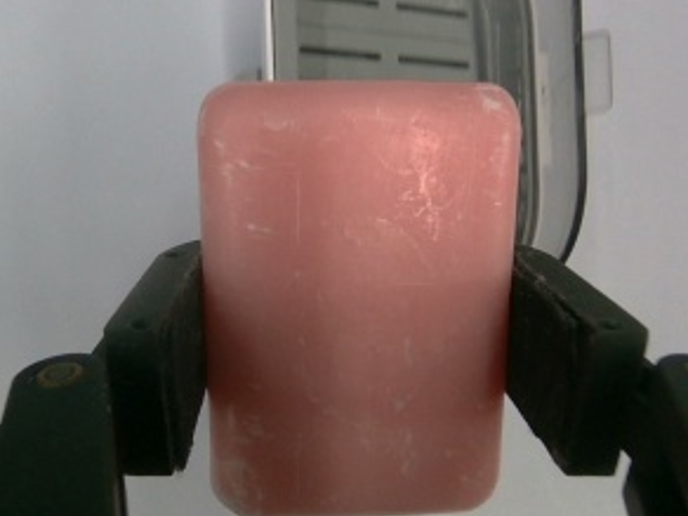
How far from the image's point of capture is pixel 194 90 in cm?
18.3

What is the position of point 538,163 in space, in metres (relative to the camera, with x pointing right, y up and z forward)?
(0.071, 0.035, 0.194)

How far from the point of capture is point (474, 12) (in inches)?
7.63

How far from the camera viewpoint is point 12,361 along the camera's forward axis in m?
0.176

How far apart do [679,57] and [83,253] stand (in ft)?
0.775

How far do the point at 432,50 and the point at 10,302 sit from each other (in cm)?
17.9

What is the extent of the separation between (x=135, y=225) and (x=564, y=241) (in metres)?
0.158

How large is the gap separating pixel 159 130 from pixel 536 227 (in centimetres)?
14.3

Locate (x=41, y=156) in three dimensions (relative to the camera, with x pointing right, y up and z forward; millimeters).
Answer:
(-109, 37, 177)

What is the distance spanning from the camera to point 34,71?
0.177 meters

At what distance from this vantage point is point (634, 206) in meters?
0.201

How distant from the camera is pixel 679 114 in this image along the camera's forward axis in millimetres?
203

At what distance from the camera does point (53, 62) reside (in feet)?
0.583

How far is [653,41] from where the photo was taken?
0.202 m

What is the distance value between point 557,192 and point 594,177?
1.8 centimetres

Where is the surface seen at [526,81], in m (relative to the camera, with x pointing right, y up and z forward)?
(0.067, 0.066, 0.194)

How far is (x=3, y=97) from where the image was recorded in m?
0.176

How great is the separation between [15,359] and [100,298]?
37 millimetres
